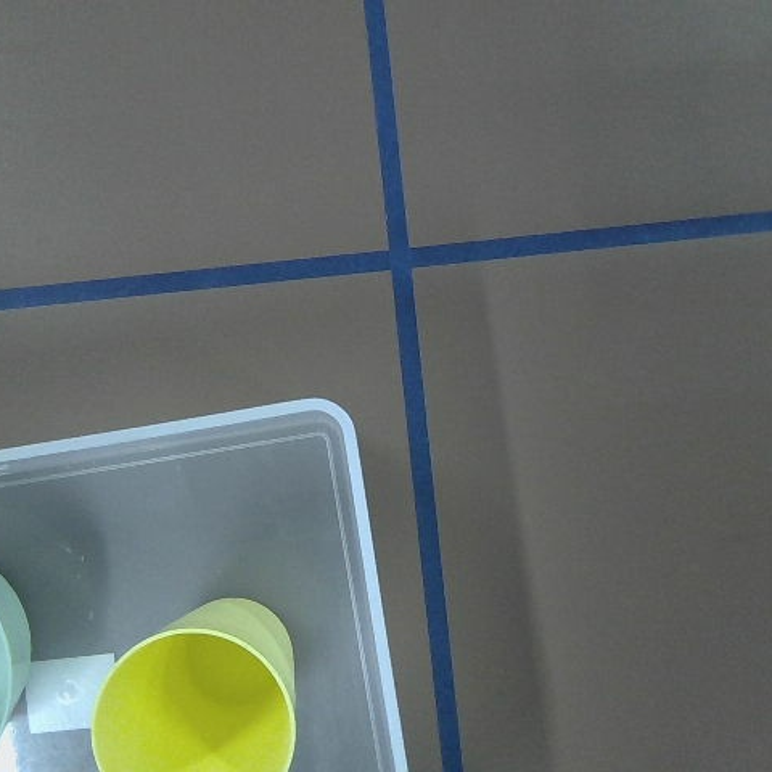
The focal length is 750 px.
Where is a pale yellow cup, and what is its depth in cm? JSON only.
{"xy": [198, 698], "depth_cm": 34.8}
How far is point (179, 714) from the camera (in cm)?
33.1
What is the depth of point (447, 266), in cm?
36.4
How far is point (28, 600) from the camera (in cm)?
36.3
